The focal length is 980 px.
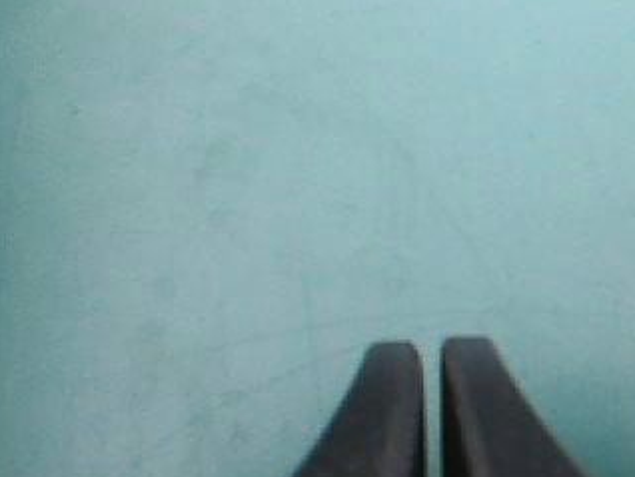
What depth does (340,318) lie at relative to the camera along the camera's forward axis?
412 millimetres

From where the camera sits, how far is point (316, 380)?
1.305 feet

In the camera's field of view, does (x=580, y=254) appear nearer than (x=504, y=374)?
No

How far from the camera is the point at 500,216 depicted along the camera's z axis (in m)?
0.457

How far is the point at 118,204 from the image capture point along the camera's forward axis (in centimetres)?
40.5

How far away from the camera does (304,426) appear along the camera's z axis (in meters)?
0.389

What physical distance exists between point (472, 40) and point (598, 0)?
96mm

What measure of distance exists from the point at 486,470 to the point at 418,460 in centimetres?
1.3

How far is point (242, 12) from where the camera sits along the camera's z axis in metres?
0.464

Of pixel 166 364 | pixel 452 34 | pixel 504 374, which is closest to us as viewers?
pixel 504 374

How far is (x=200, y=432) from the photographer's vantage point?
0.376m

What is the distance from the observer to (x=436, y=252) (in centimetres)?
43.9

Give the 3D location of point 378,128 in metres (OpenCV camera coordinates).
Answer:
(0.028, -0.051, 0.459)

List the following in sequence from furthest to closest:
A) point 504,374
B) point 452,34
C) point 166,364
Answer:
point 452,34 → point 166,364 → point 504,374

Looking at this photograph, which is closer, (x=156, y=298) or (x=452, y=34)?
(x=156, y=298)

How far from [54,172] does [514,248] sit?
202 mm

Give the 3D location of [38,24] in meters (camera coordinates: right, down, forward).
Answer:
(-0.117, -0.091, 0.429)

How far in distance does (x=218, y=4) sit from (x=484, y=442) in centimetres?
39.7

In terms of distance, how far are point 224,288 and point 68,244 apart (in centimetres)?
6.1

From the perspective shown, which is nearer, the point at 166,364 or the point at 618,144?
the point at 166,364

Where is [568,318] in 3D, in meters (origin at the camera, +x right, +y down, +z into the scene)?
(0.114, 0.037, 0.445)

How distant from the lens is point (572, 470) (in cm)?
8.7

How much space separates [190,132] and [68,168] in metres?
0.053
